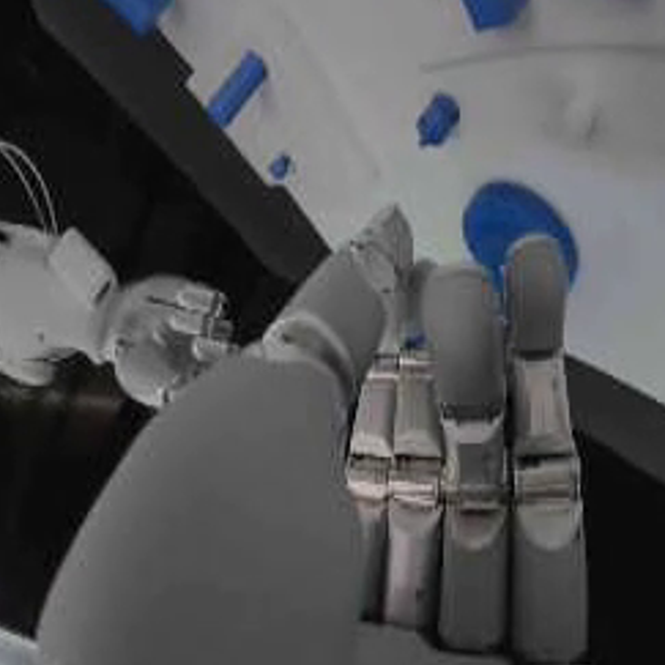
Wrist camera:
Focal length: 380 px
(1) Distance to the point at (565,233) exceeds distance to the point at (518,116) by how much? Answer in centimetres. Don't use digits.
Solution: two centimetres
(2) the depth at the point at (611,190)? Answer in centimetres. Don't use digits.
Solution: twelve centimetres
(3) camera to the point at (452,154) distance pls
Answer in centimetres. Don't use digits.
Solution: seventeen centimetres
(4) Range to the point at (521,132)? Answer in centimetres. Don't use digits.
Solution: thirteen centimetres
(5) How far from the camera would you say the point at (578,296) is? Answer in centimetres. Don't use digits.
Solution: seventeen centimetres
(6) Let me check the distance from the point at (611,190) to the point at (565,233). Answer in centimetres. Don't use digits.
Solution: three centimetres
